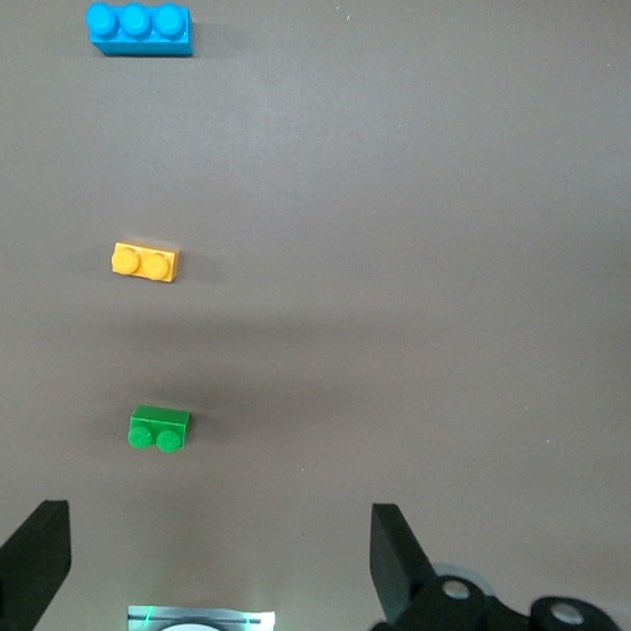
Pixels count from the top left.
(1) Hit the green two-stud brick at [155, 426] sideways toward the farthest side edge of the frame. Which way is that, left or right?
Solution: Right
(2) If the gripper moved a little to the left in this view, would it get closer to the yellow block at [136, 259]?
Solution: Yes
